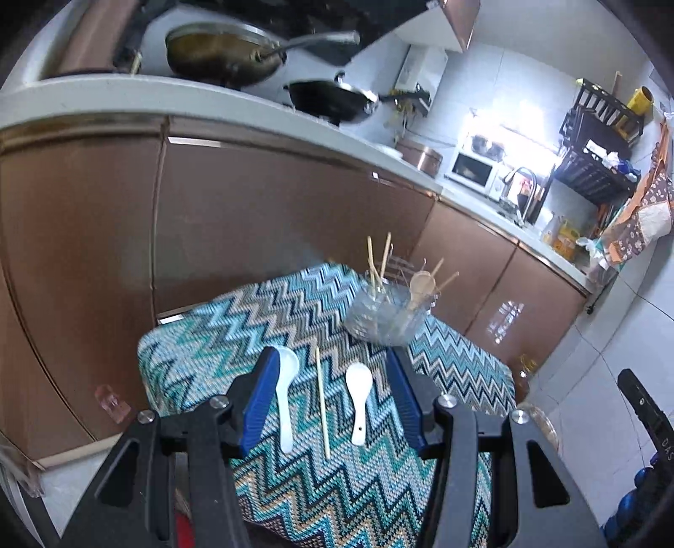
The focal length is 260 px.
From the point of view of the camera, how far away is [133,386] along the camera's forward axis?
0.386 meters

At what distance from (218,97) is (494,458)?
0.422 m

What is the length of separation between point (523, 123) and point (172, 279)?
79.08 inches

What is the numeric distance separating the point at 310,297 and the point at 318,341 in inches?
5.17

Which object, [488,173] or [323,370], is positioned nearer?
[323,370]

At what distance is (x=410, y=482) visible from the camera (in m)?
0.241

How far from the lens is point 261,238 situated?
481 millimetres

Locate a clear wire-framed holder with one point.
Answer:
[386, 311]

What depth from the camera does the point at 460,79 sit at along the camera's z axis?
1.262 metres

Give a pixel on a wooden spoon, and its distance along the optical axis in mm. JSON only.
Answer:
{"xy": [421, 283], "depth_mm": 467}

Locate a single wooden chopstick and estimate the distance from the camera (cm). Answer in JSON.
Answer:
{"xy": [322, 405], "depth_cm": 31.9}

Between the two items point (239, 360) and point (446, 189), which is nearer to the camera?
point (239, 360)

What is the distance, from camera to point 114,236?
9.94 inches

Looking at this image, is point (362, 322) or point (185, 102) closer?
point (185, 102)

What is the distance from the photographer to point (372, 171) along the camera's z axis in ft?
2.057

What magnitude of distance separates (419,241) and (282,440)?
3.816 feet

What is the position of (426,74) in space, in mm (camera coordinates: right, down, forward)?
(576, -1298, 1141)

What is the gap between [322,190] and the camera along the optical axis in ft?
1.748

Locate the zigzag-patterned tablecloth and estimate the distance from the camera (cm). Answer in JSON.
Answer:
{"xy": [218, 337], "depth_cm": 35.7}

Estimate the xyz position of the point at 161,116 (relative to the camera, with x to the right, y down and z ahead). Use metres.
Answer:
(-0.215, -0.208, 0.218)

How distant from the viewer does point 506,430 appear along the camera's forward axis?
0.208 ft
